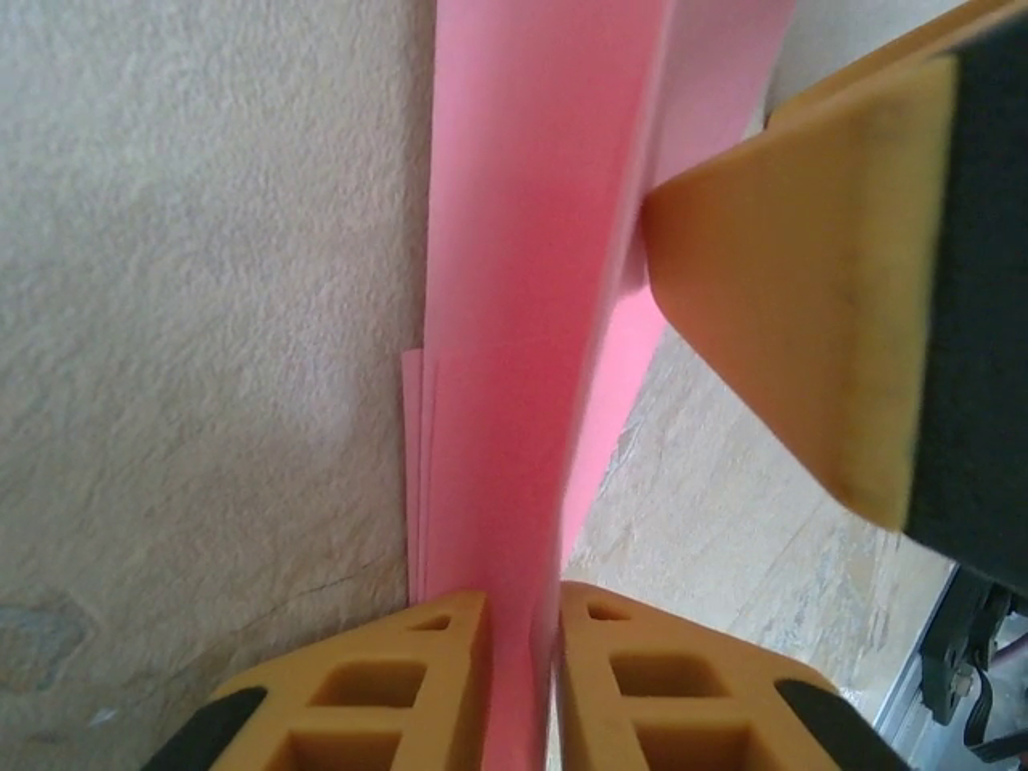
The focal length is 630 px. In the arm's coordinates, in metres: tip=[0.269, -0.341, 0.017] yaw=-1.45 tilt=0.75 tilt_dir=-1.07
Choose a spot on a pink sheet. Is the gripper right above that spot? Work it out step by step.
Pink sheet: pixel (572, 105)
Where the gripper would land: (512, 610)
Gap right in the picture: about 0.007 m
Gap up in the picture: about 0.072 m
Picture right, in the arm's axes = (cos(yaw), sin(yaw)) = (cos(-1.45), sin(-1.45)) = (0.121, -0.993)
Picture up, in the arm's axes = (-sin(yaw), cos(yaw)) = (0.993, 0.121)
Move = gap right * picture right + gap up * picture up = 0.007 * (0.121, -0.993) + 0.072 * (0.993, 0.121) = (0.072, 0.002) m
Target = tip + move = (0.269, -0.341) + (0.072, 0.002) = (0.341, -0.339) m
Length of the move = sqrt(0.072^2 + 0.002^2) = 0.072 m
Lined up (within 0.02 m)? 0.072 >= 0.02, so no
